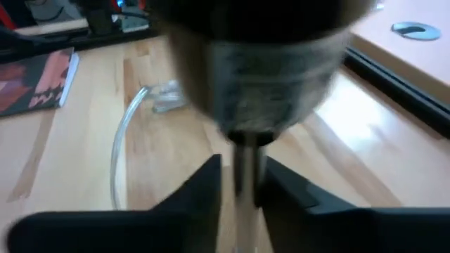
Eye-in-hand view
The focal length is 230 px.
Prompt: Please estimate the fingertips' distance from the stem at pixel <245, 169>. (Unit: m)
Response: 0.024 m

